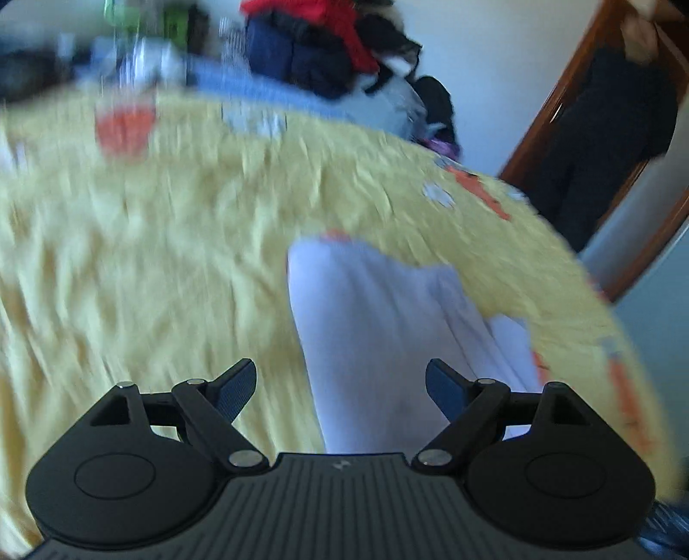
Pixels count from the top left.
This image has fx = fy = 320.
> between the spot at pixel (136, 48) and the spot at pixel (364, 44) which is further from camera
The spot at pixel (364, 44).
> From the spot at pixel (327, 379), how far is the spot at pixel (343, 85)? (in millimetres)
Around 1412 mm, point to point.
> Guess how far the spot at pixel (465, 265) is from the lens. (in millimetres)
About 344 mm.
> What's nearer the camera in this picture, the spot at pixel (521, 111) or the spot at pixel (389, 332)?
The spot at pixel (389, 332) is closer to the camera.
